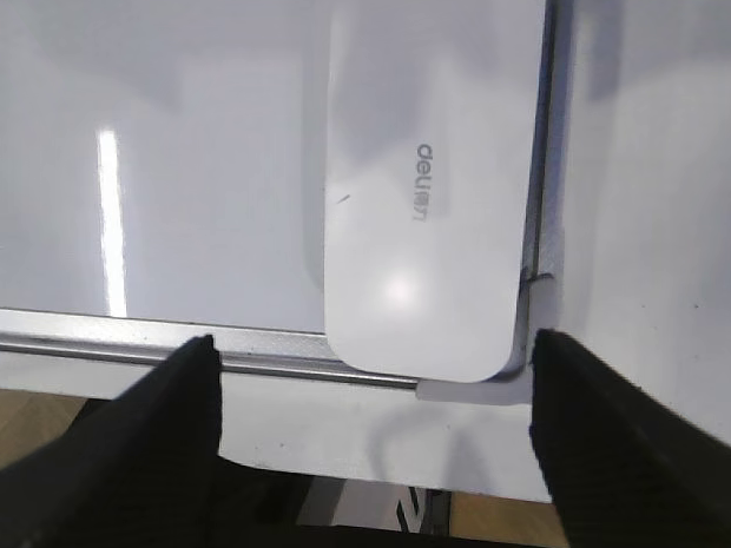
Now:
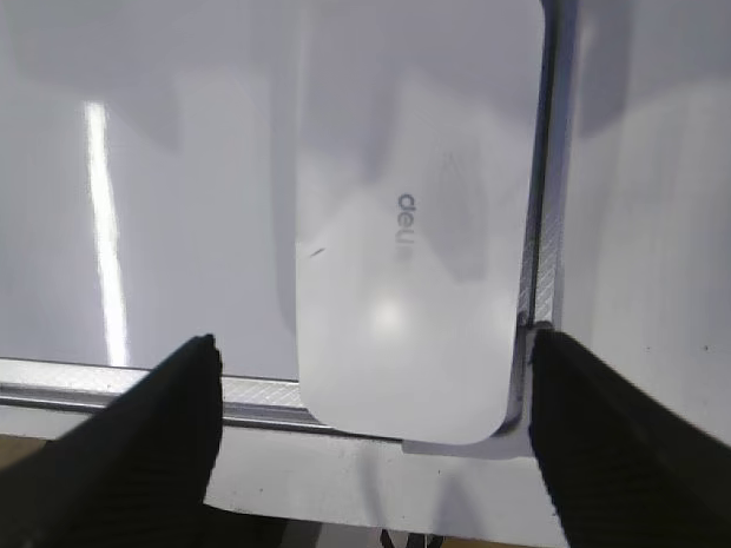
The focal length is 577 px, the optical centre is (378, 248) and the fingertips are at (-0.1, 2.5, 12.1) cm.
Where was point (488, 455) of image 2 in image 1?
[494, 402]
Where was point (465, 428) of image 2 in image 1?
[474, 363]
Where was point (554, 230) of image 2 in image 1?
[556, 189]
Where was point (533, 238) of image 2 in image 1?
[536, 197]
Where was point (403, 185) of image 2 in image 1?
[422, 137]
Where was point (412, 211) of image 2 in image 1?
[429, 160]
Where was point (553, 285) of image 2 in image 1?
[555, 240]
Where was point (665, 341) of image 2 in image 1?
[659, 297]
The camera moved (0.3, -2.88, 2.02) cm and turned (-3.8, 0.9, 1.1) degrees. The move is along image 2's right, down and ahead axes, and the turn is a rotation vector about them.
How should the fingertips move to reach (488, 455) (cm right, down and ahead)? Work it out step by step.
In image 1: (494, 402)
Lens distortion: small
Corrected for the turn = (494, 402) rotated by (3.8, -0.9, -1.1) degrees = (485, 359)
Shift in y = 359 - 455 = -96 px
Pixels from centre = 359 - 248 = 111 px
Depth = (focal length · move down - pixels from centre · move ahead) / shift = (577 · (-2.88) - 111 · 2.02) / (-96) = (-1661.76 - 224.22) / (-96) = -1885.98 / (-96) = 19.6 cm
Right of the camera = (x - centre x) · depth / focal length = (488 - 378) · 19.6 / 577 = 3.7 cm
Down from the camera = (y - centre y) · depth / focal length = (455 - 248) · 19.6 / 577 = 7.0 cm
From the fingertips = (right, down, depth) - fingertips = (3.7, 7.0, 19.6) - (-0.1, 2.5, 12.1) = (3.8, 4.5, 7.5) cm
Between the fingers? no
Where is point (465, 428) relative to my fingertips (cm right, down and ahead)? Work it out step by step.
In image 1: (474, 363)
Lens distortion: small
Corrected for the turn = (474, 363) rotated by (3.8, -0.9, -1.1) degrees = (466, 322)
Shift in y = 322 - 428 = -106 px
Pixels from centre = 322 - 248 = 74 px
Depth = (focal length · move down - pixels from centre · move ahead) / shift = (577 · (-2.88) - 74 · 2.02) / (-106) = (-1661.76 - 149.48) / (-106) = -1811.24 / (-106) = 17.1 cm
Right of the camera = (x - centre x) · depth / focal length = (465 - 378) · 17.1 / 577 = 2.6 cm
Down from the camera = (y - centre y) · depth / focal length = (428 - 248) · 17.1 / 577 = 5.3 cm
From the fingertips = (right, down, depth) - fingertips = (2.6, 5.3, 17.1) - (-0.1, 2.5, 12.1) = (2.7, 2.8, 5.0) cm
Between the fingers? no
